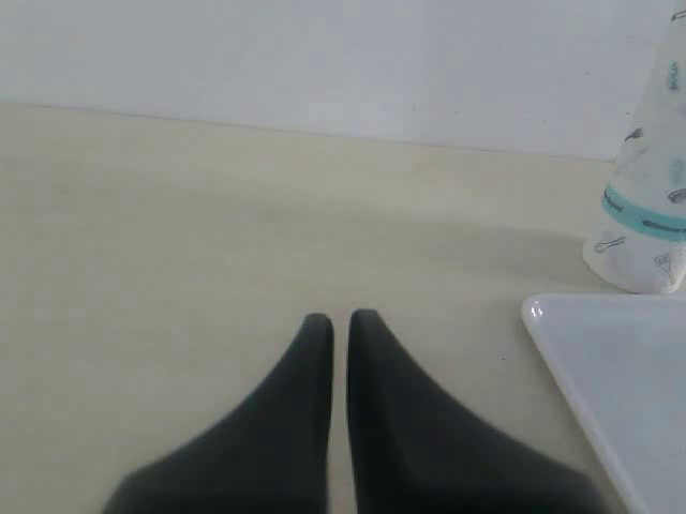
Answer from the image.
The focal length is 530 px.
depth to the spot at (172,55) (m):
0.632
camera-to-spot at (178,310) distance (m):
0.379
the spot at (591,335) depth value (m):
0.381
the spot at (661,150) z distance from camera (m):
0.393
